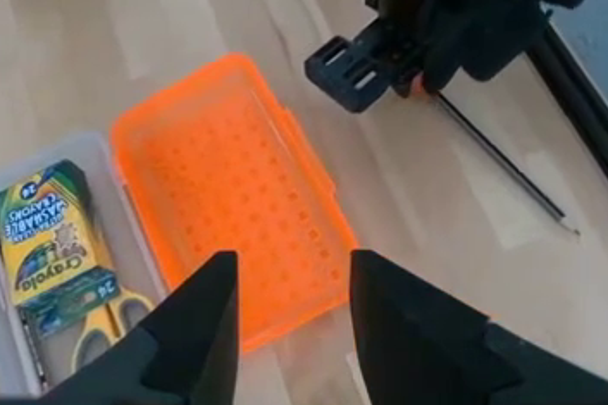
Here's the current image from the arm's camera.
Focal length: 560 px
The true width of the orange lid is 143 mm.
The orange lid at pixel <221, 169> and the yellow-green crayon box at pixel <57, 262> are 145 mm apart.
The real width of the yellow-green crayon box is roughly 75 mm.
